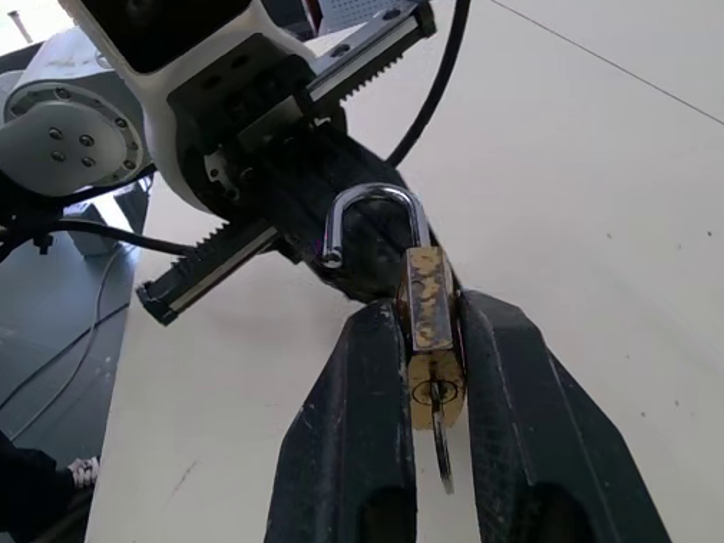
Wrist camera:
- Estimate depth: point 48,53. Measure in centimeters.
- 22.7 centimeters.
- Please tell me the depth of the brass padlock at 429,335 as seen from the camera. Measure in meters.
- 0.090 meters.
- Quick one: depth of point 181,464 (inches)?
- 9.9 inches.
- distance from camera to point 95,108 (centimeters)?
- 22.0 centimeters.
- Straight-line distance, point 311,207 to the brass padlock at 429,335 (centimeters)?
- 7.2 centimeters.
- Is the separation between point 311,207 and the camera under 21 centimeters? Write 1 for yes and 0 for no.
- 1
